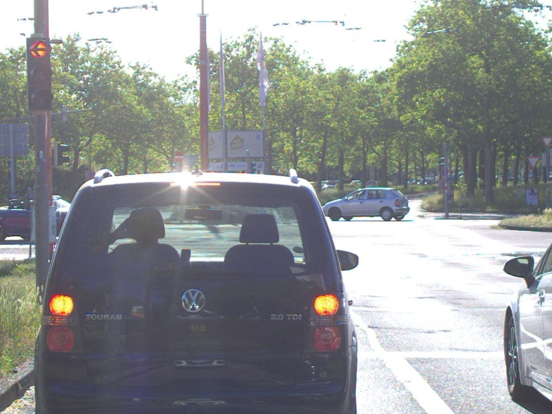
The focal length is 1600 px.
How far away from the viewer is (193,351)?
8.04 metres

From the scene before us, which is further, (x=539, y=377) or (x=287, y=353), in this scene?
(x=539, y=377)

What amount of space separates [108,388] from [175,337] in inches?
16.5

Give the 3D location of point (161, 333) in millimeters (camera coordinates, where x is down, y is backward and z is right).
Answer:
(635, -8053, -573)

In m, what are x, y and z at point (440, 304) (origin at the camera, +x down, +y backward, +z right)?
(1.34, -22.22, 2.29)

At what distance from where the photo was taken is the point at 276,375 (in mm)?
7981

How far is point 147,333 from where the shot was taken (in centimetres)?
778

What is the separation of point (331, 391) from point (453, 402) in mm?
3905

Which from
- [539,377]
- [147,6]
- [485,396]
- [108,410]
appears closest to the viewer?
[108,410]

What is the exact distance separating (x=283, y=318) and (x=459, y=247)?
34.3 m

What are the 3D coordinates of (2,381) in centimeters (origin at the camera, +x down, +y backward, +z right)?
(125, -1151, -197)

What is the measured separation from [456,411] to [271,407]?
3572mm

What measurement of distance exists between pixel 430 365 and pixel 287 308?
6493 millimetres

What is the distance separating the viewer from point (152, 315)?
7.99m

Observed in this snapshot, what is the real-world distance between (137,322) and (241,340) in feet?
1.75

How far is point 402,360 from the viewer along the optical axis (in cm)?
1470

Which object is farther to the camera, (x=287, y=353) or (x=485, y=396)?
(x=485, y=396)

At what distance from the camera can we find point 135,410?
7.92m

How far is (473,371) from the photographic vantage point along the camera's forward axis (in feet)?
45.5

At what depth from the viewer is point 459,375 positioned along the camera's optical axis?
13.4 metres

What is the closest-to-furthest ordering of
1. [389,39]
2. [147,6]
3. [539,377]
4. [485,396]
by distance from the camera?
[539,377], [485,396], [147,6], [389,39]

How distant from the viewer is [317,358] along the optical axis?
8044 millimetres

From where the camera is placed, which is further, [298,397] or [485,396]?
[485,396]
